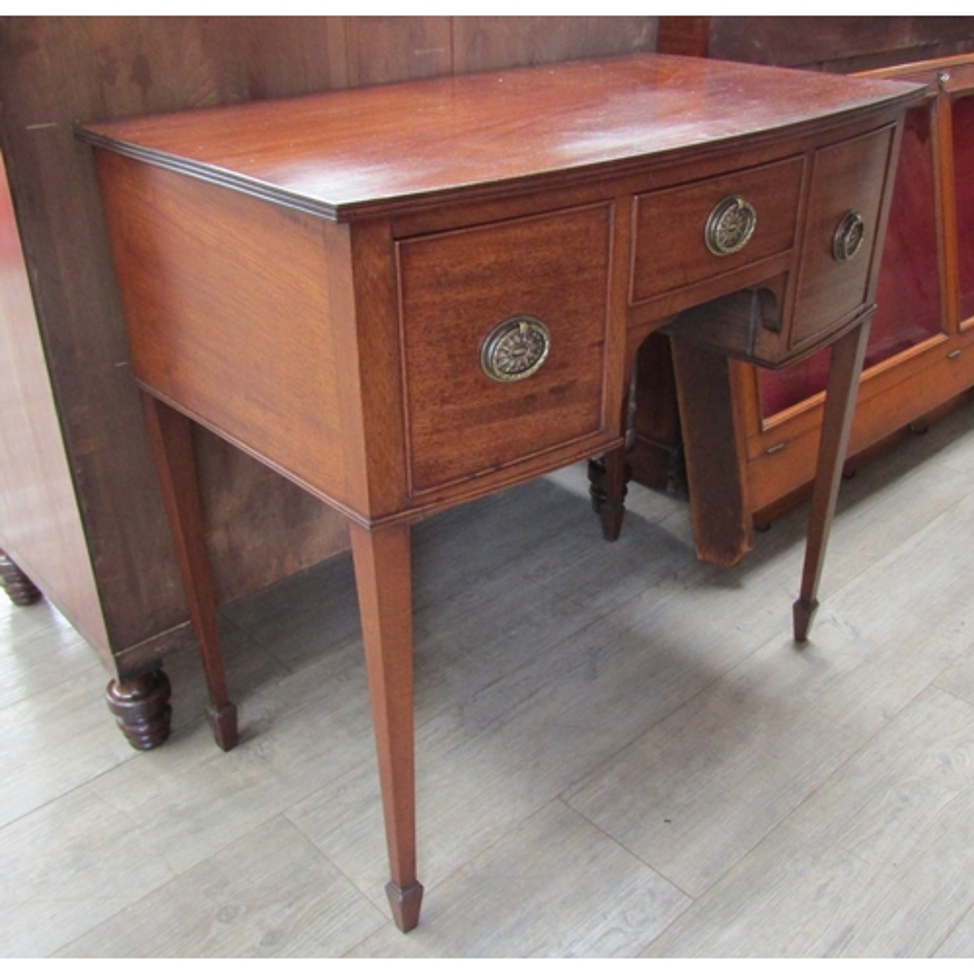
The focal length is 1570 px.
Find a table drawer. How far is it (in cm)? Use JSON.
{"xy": [503, 341], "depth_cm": 165.7}
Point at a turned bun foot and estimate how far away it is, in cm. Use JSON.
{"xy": [143, 708], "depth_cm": 222.4}
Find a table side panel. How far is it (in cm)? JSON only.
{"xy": [230, 312], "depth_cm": 172.5}
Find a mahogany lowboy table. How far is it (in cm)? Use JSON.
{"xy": [484, 297], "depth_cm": 162.7}
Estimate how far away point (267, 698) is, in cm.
238.3
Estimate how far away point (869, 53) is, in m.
2.987
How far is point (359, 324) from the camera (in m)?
1.555
